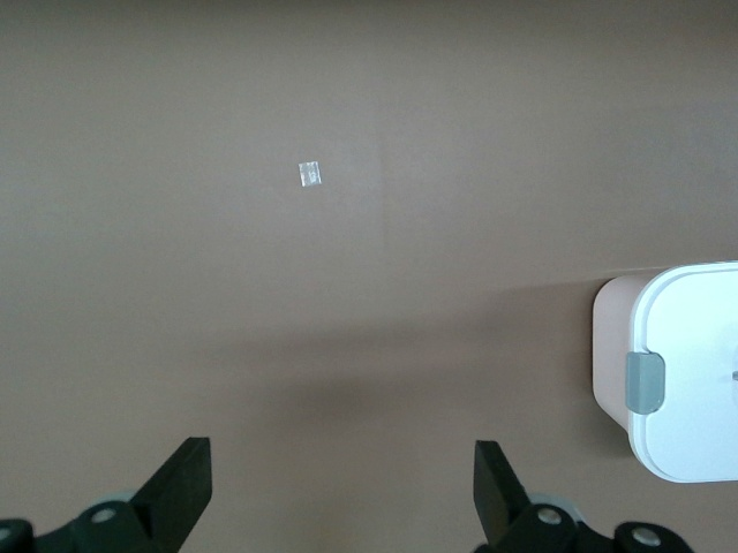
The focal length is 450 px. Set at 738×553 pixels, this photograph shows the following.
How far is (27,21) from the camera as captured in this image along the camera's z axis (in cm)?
53.3

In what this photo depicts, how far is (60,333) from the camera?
0.582m

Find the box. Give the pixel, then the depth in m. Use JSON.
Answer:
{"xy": [693, 369], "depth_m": 0.463}

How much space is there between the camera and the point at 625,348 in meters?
0.482

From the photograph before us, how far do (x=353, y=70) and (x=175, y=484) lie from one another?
0.532 m

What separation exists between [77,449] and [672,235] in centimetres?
85.6

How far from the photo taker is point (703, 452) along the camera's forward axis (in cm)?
47.7

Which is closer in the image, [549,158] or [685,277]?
[685,277]

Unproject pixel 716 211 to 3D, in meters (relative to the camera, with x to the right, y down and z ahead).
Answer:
(0.458, -0.093, 0.590)

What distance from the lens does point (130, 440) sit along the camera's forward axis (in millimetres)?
607

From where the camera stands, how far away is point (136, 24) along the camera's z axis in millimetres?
537

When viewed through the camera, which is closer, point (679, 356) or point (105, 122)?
point (679, 356)

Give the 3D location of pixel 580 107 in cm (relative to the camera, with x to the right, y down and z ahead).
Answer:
(26.5, -22.2, 56.6)

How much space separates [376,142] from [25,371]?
55.1 cm

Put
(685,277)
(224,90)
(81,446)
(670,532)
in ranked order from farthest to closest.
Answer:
(81,446) > (224,90) > (685,277) > (670,532)

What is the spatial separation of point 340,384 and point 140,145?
0.398m

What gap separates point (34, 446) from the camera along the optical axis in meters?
0.604

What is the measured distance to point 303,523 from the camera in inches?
24.86
